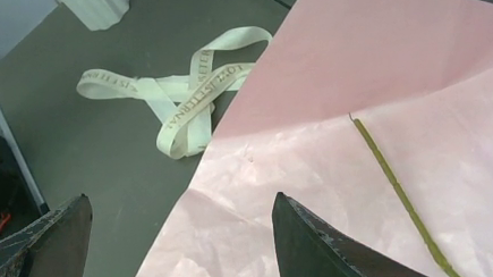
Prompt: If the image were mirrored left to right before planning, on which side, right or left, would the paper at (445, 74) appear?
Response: left

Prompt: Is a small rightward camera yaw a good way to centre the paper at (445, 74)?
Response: yes

